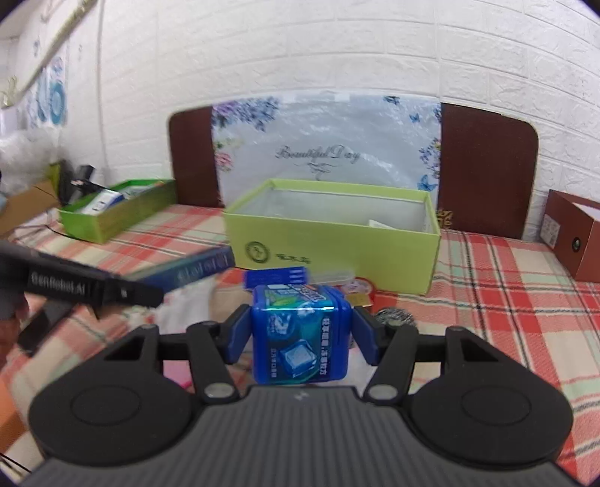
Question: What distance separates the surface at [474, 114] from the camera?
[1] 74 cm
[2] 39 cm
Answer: 2

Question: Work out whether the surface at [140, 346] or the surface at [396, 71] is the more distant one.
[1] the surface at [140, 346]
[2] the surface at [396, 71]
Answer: 2

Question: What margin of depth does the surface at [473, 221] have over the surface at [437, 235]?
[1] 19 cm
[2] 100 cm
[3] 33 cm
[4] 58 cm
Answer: 1

